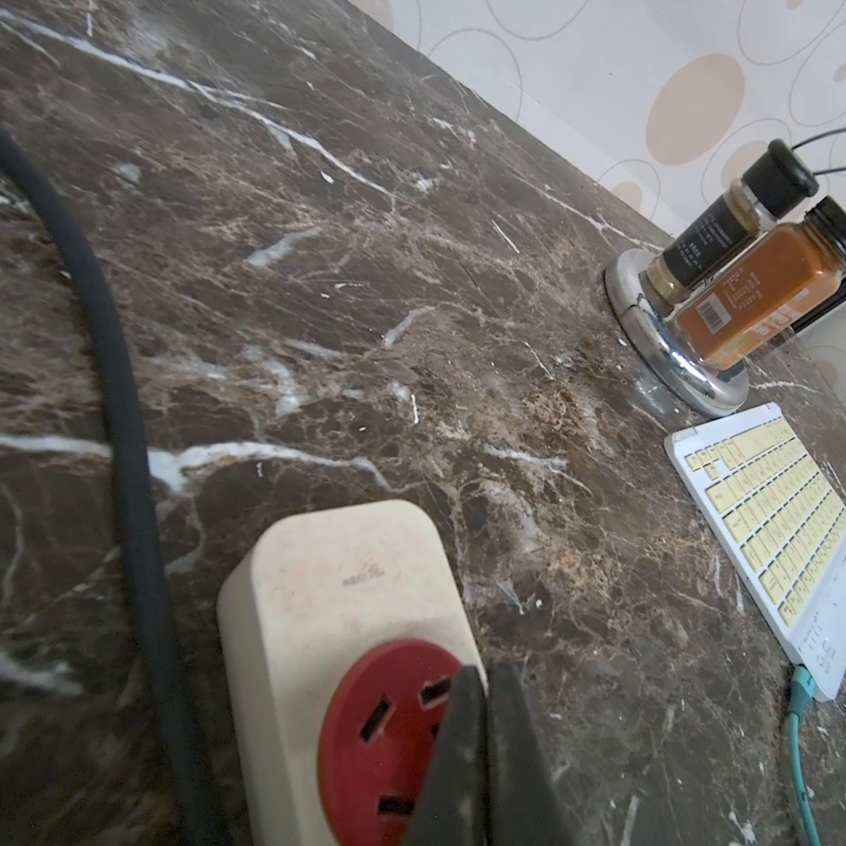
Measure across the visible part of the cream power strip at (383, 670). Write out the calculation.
Real span ≈ 5.2 cm
Edge pixels: (230, 696), (479, 655)
Span in pixels = sqrt((479 - 230)^2 + (696 - 655)^2) = 252 px
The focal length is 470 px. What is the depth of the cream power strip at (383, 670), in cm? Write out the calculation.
Distance from the camera = focal length * real span / span in pixels = 470 * 5.2 / 252 = 9.7 cm
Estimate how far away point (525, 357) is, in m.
0.243
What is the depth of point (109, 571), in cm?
10.2
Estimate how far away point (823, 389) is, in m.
0.651
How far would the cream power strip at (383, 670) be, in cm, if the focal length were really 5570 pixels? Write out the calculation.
Distance from the camera = focal length * real span / span in pixels = 5570 * 5.2 / 252 = 114.9 cm
